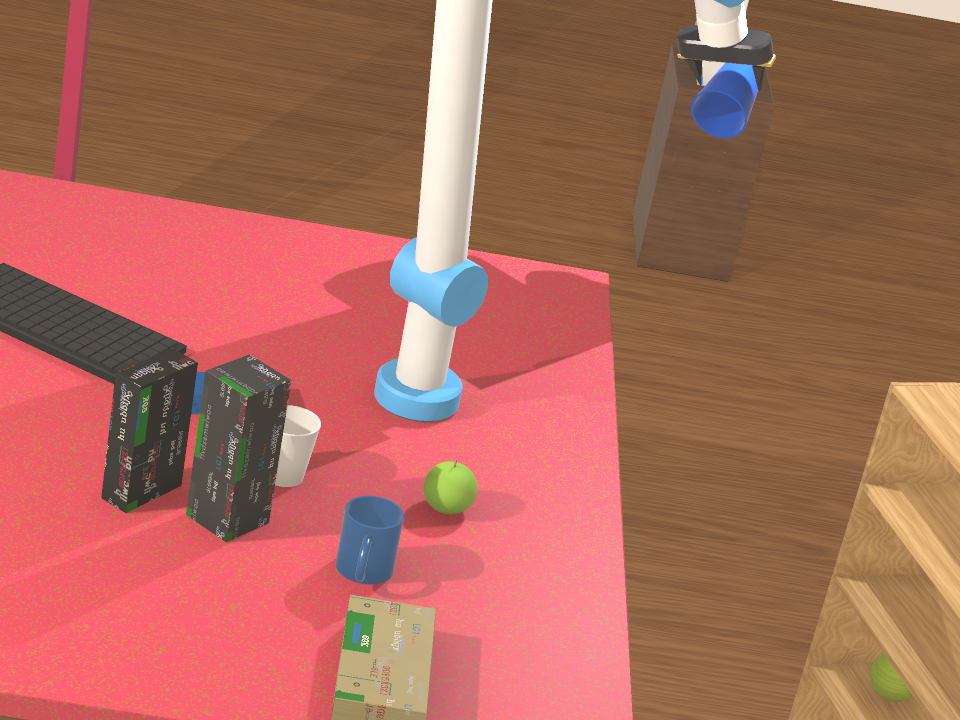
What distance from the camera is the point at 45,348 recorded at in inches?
113.31

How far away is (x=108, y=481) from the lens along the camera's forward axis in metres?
2.60

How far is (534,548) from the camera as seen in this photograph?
2.69 metres

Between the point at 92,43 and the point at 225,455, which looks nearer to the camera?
the point at 225,455

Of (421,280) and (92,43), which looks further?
(92,43)

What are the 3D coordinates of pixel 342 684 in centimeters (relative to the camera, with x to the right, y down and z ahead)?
(-14.0, 33.1, 232.9)

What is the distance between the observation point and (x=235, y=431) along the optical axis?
8.279ft

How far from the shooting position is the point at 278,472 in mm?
2697

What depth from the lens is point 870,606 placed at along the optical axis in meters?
3.44

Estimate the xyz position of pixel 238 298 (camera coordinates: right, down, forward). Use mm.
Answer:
(-327, -83, 3097)

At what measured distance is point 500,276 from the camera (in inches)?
129.73

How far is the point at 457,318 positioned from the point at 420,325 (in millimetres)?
49

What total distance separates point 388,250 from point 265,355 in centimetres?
39.2

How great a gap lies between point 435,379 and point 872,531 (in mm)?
898

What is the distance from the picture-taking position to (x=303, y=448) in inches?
105.53

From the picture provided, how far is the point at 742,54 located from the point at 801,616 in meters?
1.30

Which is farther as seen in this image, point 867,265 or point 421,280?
point 867,265
